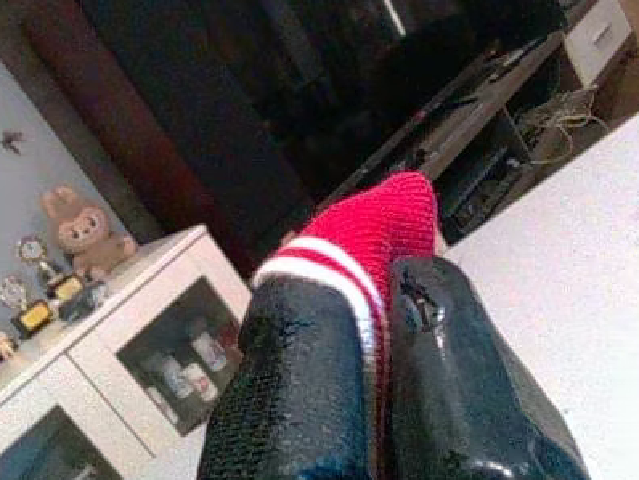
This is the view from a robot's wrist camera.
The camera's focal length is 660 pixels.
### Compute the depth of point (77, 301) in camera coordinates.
44.7 inches or so.

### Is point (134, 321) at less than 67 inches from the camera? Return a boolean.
true

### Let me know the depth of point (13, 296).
Roughly 52.9 inches.

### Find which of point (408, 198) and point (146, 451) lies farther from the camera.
Probably point (146, 451).

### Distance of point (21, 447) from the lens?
Somewhere near 40.8 inches.

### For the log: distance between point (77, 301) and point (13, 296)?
That's roughly 11.8 inches.

